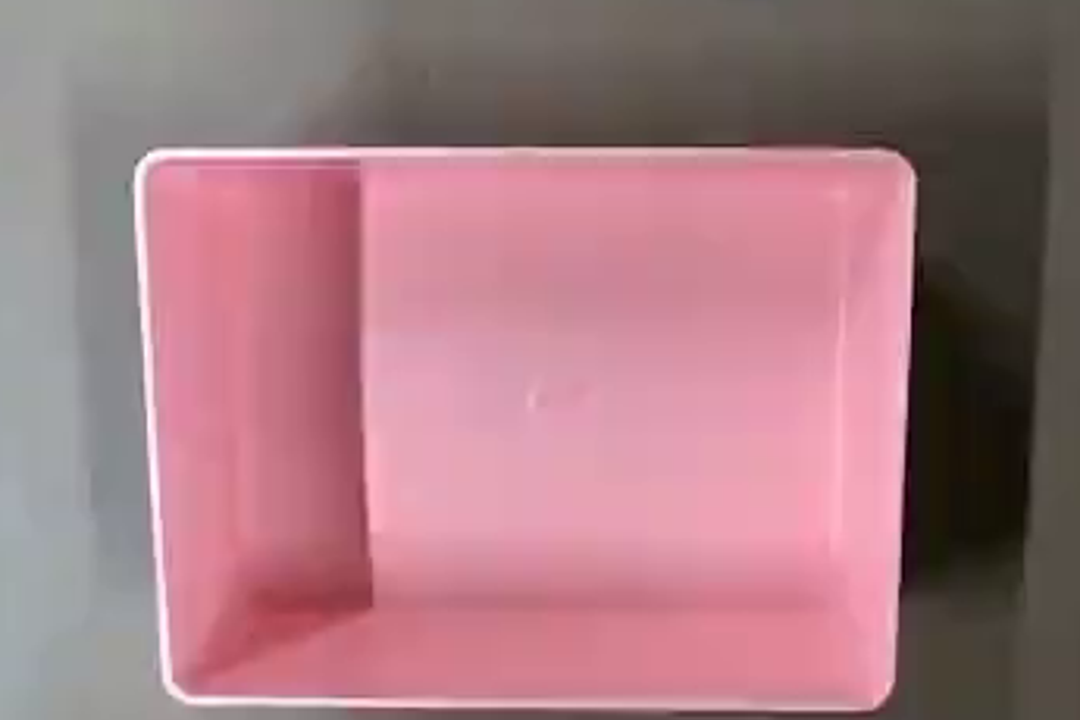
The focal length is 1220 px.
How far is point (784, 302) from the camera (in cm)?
59.6
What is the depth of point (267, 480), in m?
0.615
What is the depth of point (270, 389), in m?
0.608
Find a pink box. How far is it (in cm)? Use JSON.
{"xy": [518, 427], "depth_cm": 60.7}
